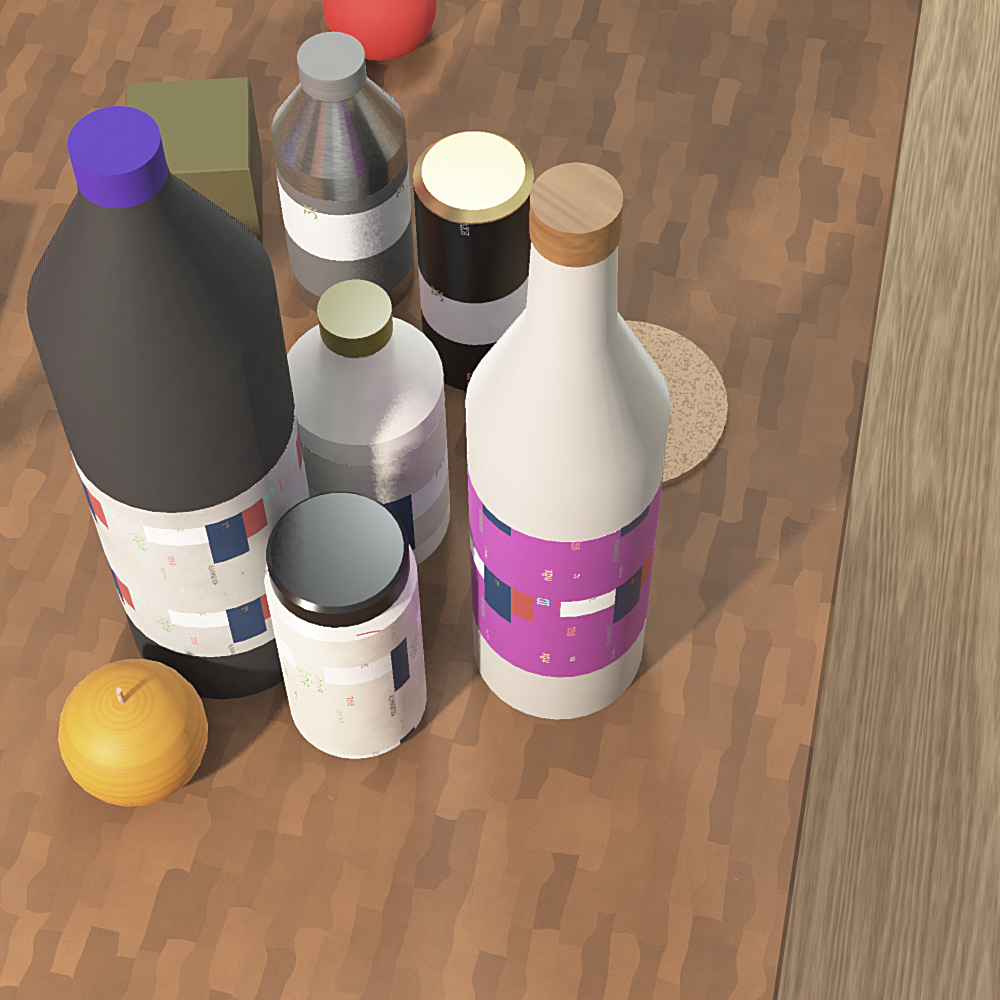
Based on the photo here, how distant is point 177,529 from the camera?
760mm

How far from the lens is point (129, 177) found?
0.64 metres

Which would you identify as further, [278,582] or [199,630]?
[199,630]

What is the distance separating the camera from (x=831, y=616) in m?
0.90

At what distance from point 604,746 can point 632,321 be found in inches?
9.07

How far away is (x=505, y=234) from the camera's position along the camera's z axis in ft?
2.86

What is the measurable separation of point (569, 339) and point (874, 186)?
0.41 m

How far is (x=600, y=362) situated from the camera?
2.268 feet

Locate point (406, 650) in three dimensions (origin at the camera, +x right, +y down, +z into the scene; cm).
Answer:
(-3.8, 6.1, 80.4)

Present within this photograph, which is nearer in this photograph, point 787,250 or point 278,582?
point 278,582

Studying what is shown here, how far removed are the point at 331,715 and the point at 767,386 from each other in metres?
0.29

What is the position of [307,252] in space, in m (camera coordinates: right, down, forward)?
(-0.093, -0.119, 0.958)

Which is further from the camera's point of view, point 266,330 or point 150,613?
point 150,613

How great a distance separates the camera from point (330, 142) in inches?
35.32

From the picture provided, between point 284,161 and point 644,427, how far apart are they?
10.89 inches

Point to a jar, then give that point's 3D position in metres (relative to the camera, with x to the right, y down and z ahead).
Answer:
[347,623], at (-0.058, 0.047, 0.763)

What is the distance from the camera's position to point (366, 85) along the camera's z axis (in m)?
0.90

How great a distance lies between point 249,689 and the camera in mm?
877
